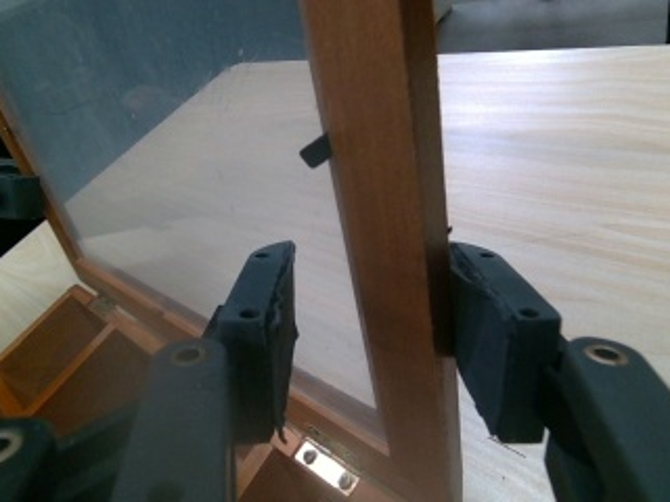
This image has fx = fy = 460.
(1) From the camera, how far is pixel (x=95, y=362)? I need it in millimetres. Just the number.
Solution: 235
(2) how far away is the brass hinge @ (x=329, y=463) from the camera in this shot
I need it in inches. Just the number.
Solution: 5.9
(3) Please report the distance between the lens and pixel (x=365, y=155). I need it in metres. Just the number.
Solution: 0.074
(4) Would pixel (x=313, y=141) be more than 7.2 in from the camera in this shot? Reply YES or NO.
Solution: NO.
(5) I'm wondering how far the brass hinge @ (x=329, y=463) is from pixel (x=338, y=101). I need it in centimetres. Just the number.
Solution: 12.2
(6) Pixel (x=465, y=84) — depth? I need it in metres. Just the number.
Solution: 0.373
